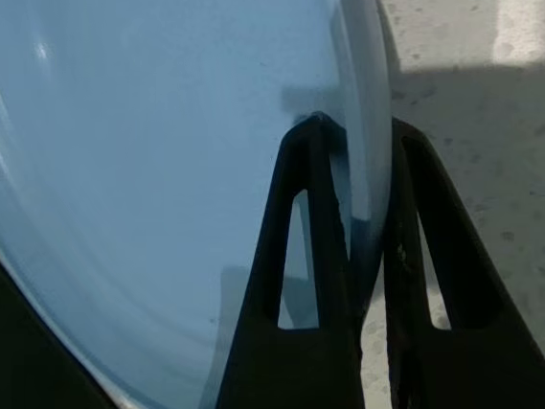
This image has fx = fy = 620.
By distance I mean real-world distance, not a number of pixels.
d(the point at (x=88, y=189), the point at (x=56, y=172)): 1.5 centimeters
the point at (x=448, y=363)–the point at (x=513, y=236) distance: 7.9 centimeters
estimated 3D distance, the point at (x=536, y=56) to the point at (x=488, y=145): 2.4 centimeters
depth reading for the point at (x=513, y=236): 14.8 centimeters
